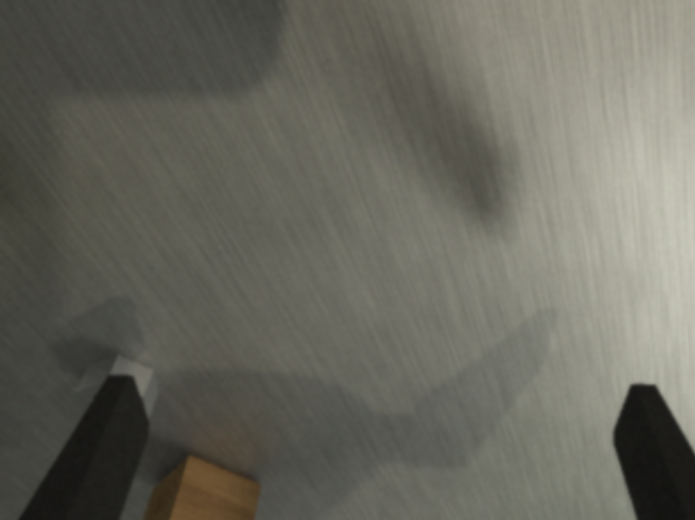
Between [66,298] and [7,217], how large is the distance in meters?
0.024

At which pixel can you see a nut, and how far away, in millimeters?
[117,367], 159 millimeters

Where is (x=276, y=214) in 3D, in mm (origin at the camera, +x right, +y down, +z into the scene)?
(-14, -10, 129)

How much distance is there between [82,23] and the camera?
106mm

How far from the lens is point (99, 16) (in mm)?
105

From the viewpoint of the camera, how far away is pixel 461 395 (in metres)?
0.164

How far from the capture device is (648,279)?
13.3 centimetres

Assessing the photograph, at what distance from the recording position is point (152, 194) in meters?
0.128

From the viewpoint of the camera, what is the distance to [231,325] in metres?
0.152

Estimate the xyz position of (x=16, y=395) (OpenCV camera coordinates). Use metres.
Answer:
(-0.087, 0.035, 0.176)

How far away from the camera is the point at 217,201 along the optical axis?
5.04 inches

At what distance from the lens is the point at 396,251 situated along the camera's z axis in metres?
0.133
